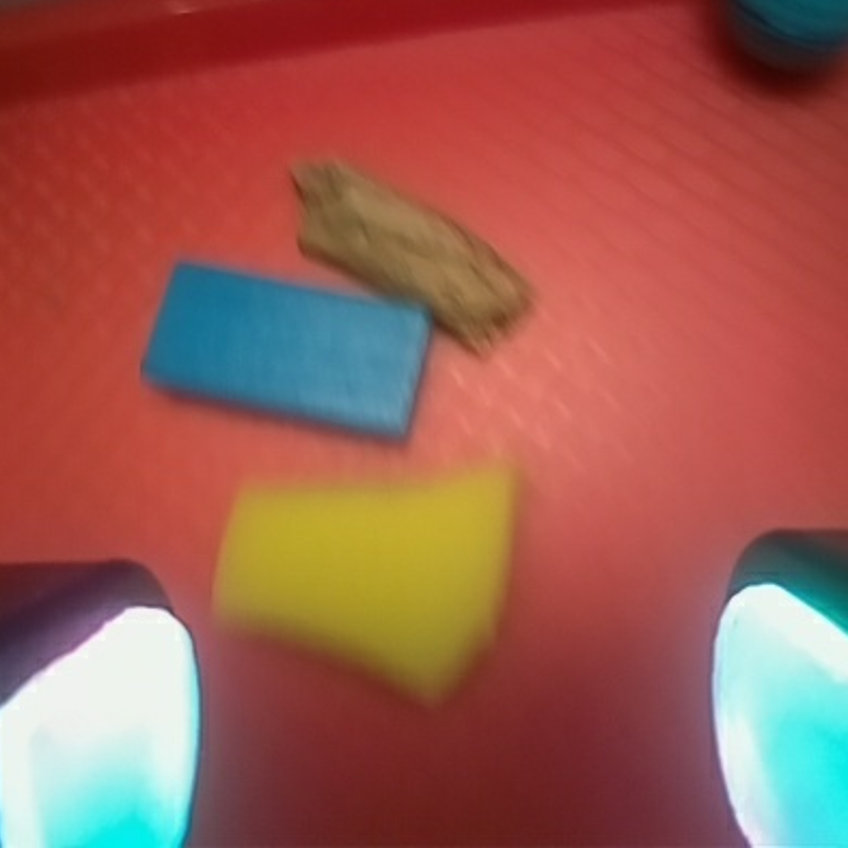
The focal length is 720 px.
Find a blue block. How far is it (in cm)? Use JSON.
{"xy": [260, 342], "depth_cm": 15.9}
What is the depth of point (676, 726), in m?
0.151
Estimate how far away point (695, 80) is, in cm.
19.0
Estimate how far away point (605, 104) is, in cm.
18.9
